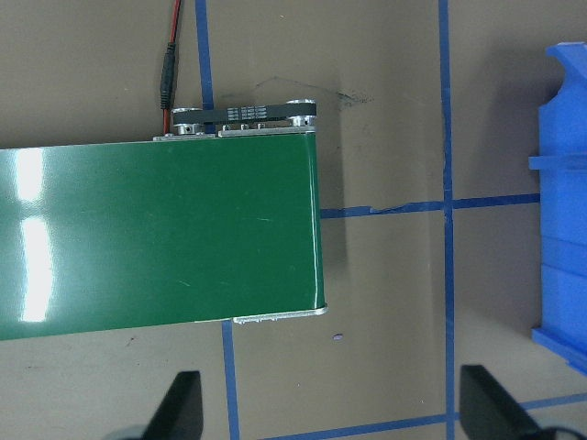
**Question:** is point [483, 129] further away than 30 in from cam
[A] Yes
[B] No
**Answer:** [B]

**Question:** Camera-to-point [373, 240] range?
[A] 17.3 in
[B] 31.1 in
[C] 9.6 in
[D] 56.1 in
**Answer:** [A]

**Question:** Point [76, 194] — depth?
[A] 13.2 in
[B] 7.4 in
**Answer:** [A]

